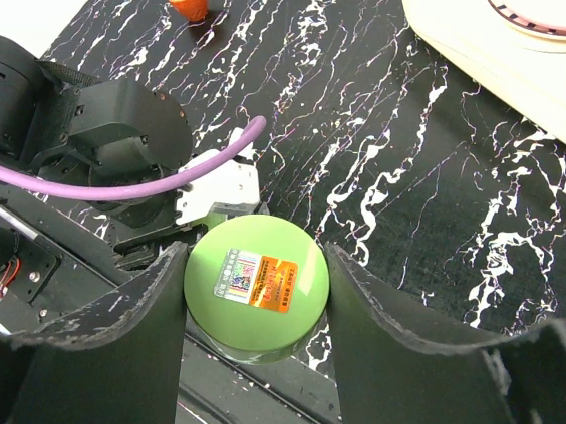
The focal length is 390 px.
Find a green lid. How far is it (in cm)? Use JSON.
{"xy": [271, 306], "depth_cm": 12.3}
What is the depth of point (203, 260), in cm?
13.2
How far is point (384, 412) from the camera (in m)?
0.080
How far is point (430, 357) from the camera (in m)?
0.058
